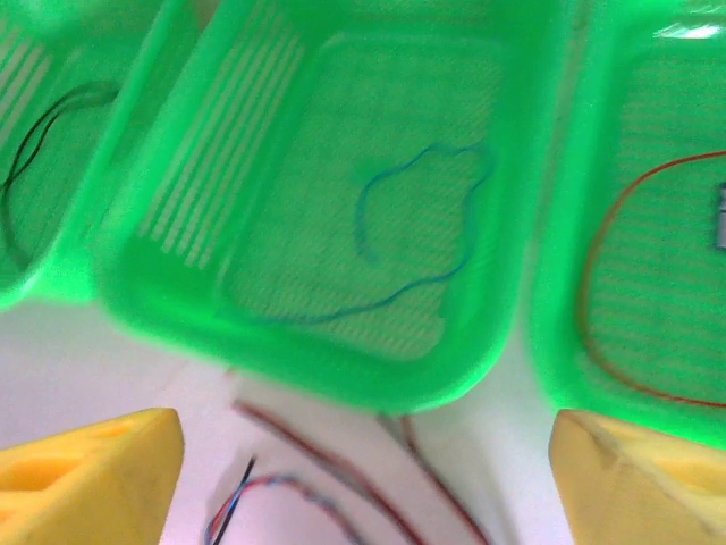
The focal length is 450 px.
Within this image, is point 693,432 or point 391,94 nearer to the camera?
point 693,432

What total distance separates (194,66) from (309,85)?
0.398 ft

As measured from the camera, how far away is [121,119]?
1.092 ft

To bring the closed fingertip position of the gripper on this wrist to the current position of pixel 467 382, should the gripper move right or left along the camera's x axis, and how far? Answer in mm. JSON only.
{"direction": "right", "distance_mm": 49}

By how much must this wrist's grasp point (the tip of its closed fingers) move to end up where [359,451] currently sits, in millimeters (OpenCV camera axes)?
(-2, 87, 205)

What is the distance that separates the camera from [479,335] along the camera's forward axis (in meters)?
0.218

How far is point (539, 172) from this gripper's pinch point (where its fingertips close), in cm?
19.5

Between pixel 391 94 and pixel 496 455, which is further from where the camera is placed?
pixel 391 94

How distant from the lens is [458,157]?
1.184ft

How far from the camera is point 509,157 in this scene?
1.113 feet

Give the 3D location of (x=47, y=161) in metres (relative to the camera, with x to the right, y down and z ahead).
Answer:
(-0.332, -0.117, 0.467)

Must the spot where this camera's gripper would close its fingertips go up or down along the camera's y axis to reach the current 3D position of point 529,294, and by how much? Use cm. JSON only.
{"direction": "up", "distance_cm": 2.3}

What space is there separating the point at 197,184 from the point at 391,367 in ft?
0.660

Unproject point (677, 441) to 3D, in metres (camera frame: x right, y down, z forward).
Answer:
(0.054, 0.029, 0.075)

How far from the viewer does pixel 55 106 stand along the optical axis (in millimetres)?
498

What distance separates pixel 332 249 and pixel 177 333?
5.61 inches

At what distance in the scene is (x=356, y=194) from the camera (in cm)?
37.0

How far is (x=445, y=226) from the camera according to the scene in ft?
1.119

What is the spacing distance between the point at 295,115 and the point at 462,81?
15.3cm

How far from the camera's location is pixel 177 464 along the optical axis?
0.306ft

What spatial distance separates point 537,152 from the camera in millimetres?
244

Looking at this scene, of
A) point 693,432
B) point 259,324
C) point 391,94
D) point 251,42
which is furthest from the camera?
point 391,94

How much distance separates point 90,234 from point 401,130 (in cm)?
25.8

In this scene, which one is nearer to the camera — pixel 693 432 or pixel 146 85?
pixel 693 432

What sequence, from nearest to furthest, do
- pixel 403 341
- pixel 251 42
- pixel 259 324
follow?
pixel 403 341, pixel 259 324, pixel 251 42

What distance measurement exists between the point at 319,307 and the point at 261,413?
0.088 metres

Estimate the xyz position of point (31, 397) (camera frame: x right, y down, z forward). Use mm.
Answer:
(-276, 105, 370)
